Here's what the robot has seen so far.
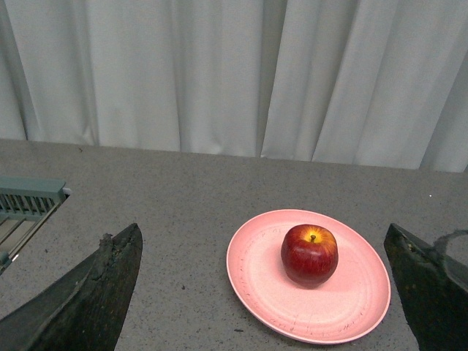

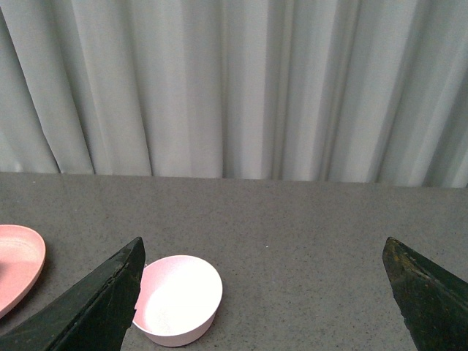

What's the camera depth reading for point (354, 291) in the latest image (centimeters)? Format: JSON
{"answer_cm": 42.9}
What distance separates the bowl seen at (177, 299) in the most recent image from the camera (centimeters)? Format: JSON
{"answer_cm": 41.6}
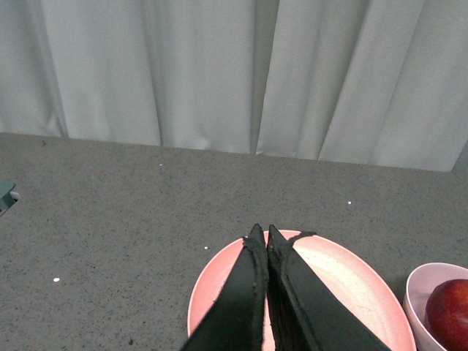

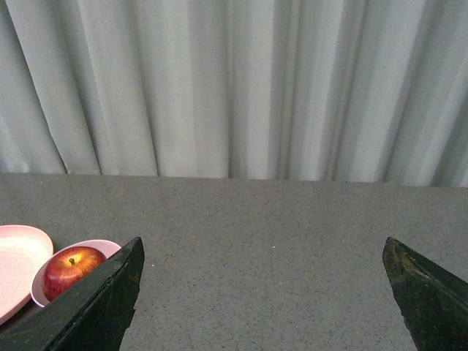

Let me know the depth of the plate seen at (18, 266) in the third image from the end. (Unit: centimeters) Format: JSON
{"answer_cm": 45.6}
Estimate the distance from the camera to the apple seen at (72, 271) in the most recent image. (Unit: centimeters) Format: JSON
{"answer_cm": 36.4}
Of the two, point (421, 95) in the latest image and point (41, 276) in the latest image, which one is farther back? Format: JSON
{"answer": "point (421, 95) in the latest image"}
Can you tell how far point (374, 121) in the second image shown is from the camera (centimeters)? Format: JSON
{"answer_cm": 64.0}
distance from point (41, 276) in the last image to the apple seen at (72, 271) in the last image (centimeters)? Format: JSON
{"answer_cm": 7.6}
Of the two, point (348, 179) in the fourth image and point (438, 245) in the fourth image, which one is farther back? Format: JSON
{"answer": "point (348, 179) in the fourth image"}
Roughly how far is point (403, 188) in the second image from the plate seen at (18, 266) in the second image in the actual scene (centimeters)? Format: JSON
{"answer_cm": 78.2}
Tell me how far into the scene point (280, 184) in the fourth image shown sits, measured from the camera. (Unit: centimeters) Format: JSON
{"answer_cm": 69.5}
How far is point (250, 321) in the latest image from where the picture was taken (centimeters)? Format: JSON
{"answer_cm": 38.6}
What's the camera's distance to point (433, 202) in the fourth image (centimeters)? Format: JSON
{"answer_cm": 62.4}
